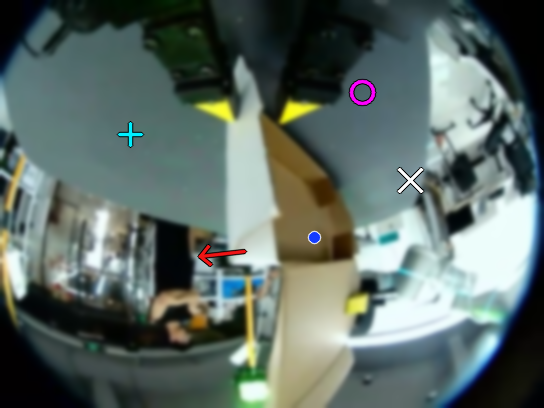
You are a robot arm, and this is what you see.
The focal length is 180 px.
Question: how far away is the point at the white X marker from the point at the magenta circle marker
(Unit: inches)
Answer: roughly 12.8 inches

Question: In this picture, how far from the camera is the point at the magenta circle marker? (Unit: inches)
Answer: roughly 5.4 inches

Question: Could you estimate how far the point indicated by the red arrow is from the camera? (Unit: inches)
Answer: roughly 97.1 inches

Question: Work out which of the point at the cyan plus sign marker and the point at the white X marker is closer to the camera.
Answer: the point at the cyan plus sign marker

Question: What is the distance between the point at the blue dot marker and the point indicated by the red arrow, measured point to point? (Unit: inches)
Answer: roughly 103.0 inches

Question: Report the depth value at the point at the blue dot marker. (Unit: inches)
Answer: roughly 9.0 inches

